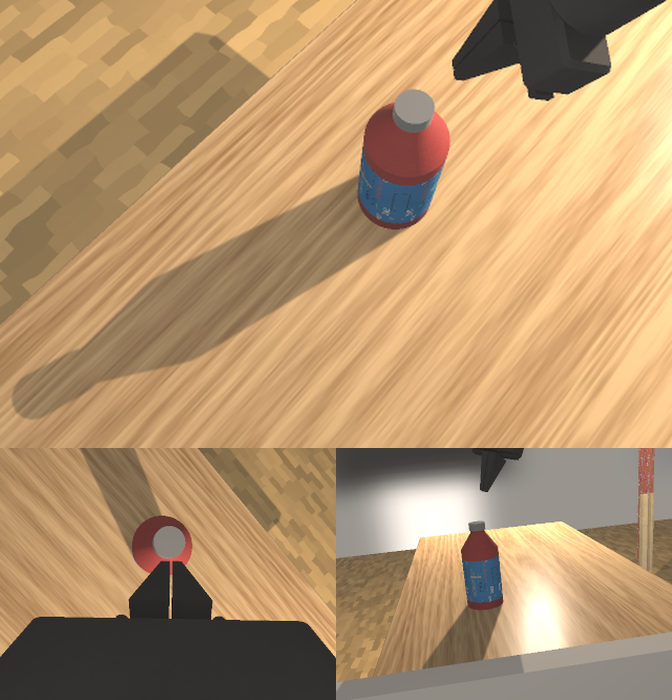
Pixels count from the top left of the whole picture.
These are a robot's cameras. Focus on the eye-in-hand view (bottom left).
forward distance from the jaw tips along the tool axis to the bottle @ [162, 543]:
5.6 centimeters
lateral correction for the bottle @ [162, 543]:
left by 0.8 centimeters
